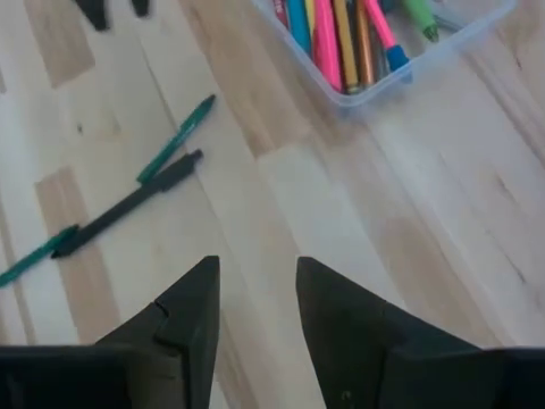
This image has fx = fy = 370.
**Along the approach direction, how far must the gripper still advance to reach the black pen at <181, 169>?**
177 millimeters

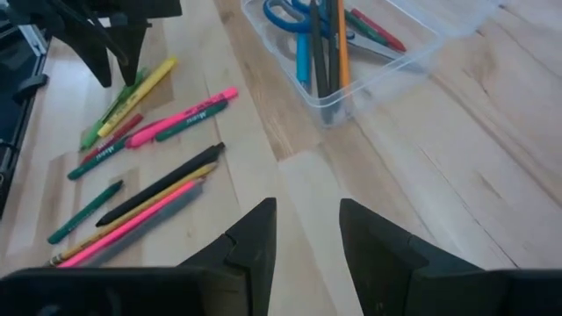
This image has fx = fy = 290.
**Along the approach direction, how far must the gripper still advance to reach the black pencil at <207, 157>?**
162 millimeters

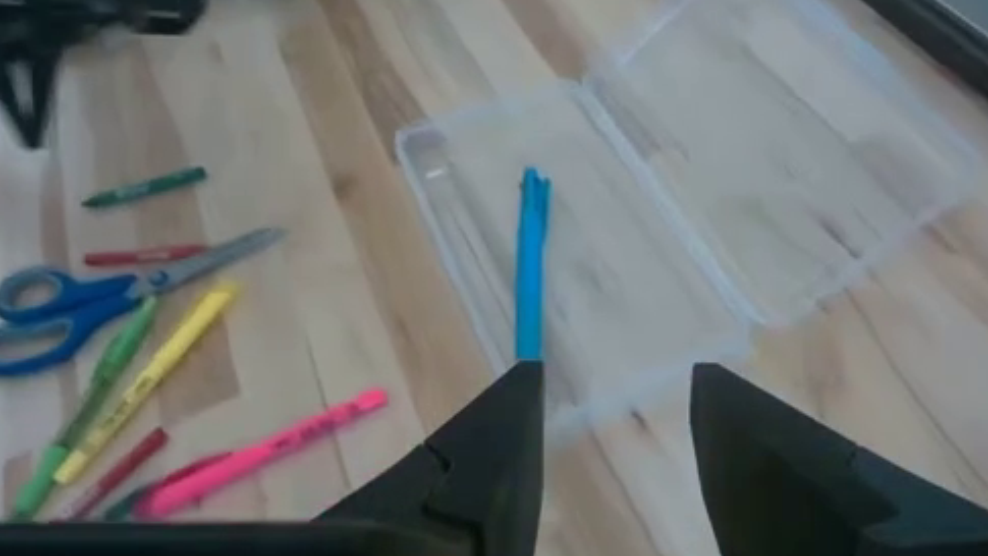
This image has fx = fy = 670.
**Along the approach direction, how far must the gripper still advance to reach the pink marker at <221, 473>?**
187 millimeters

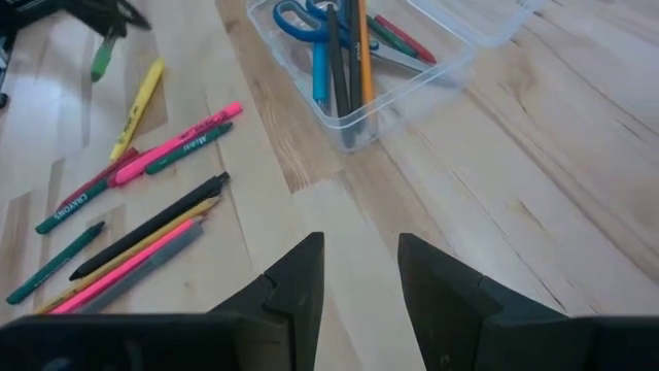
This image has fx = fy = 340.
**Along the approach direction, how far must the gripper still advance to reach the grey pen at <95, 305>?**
103 millimeters

